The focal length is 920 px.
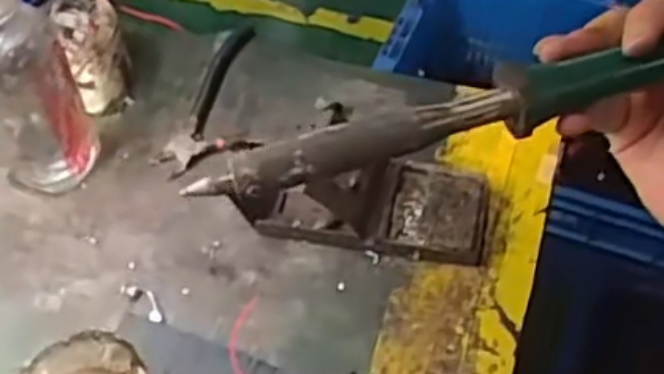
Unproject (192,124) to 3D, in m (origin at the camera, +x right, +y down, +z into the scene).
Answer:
(-0.110, -0.049, 0.723)

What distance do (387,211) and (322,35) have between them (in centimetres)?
122.3

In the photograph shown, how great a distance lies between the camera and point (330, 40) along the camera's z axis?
183.6 centimetres

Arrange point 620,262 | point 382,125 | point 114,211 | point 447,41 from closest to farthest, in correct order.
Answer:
point 382,125
point 114,211
point 620,262
point 447,41

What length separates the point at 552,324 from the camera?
4.093 ft

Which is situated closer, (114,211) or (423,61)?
(114,211)

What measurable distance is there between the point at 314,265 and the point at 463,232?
10.8cm

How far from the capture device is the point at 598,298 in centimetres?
125.0

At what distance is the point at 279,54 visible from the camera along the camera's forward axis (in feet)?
2.510

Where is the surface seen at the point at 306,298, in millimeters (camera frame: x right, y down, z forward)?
(-17, 77, 639)

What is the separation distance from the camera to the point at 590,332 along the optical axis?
1253mm

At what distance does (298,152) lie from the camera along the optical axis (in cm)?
37.6

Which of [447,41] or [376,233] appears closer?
[376,233]

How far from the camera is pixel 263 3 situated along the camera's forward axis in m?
1.804

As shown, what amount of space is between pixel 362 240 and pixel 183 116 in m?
0.198

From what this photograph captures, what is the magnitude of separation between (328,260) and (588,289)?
690mm

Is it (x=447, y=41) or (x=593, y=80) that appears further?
(x=447, y=41)

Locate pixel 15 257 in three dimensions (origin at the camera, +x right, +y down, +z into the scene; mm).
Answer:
(-229, 51, 671)

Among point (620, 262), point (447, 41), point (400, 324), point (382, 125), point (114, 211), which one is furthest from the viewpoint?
point (447, 41)

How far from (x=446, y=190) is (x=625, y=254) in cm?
65.9

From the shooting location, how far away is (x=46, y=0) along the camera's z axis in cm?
75.2

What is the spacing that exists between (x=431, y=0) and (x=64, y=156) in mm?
859

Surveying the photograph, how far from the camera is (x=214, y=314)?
2.107ft
